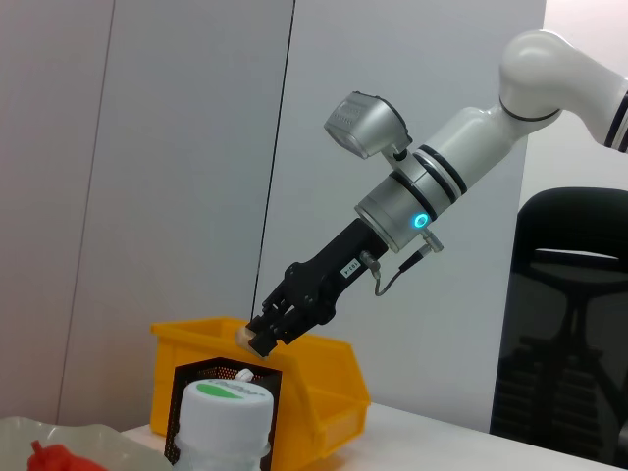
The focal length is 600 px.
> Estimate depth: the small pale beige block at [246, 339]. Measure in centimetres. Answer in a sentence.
The camera sees the small pale beige block at [246, 339] at a depth of 55.7 centimetres.
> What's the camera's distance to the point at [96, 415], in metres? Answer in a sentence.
The point at [96, 415] sits 0.691 metres from the camera.
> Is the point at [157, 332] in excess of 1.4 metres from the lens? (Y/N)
N
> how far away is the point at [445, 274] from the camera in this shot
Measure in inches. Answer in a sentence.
The depth of the point at [445, 274] is 35.1 inches.
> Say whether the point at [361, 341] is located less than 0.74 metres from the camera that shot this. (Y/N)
N
